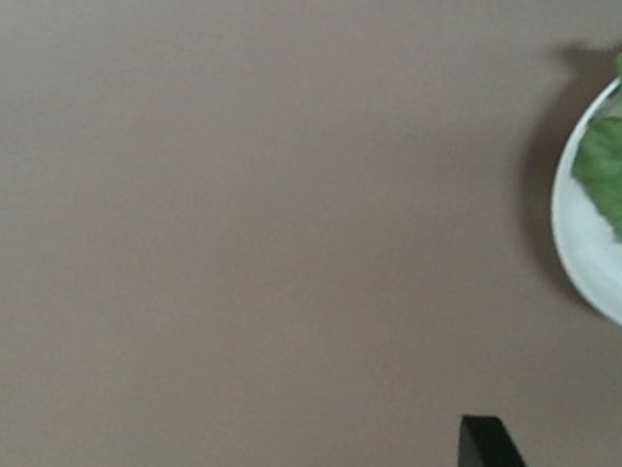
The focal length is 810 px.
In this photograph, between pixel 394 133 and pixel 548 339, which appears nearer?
pixel 394 133

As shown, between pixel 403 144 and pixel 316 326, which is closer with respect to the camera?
pixel 403 144

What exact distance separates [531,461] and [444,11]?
32.6 centimetres

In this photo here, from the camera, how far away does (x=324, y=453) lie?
59.1 centimetres

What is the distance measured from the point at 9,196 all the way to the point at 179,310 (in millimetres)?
134

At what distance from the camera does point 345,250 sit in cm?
52.6

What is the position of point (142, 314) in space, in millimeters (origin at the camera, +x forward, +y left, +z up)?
(546, 114, -54)

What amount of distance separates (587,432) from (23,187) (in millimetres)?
418

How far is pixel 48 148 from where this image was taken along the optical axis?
0.498 metres

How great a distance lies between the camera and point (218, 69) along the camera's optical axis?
47.7 cm

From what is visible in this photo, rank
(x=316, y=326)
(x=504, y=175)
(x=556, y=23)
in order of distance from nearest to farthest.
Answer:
(x=556, y=23) → (x=504, y=175) → (x=316, y=326)

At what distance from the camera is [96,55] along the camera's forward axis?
0.473 metres

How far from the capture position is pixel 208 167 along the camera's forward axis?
0.503 m

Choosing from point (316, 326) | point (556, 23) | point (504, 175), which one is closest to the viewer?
point (556, 23)

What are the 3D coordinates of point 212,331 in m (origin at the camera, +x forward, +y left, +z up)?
(0.551, 0.067, -0.065)

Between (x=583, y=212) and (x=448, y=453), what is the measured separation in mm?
202

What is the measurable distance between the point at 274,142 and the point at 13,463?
0.315 metres

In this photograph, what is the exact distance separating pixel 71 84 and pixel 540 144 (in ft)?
0.951

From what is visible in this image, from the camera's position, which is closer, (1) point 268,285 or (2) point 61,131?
(2) point 61,131

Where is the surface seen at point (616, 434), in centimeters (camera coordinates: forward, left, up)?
(58.2, -21.1, -13.8)

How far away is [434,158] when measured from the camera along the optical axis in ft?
1.641

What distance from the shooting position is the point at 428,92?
483 millimetres

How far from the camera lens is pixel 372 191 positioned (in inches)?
20.06
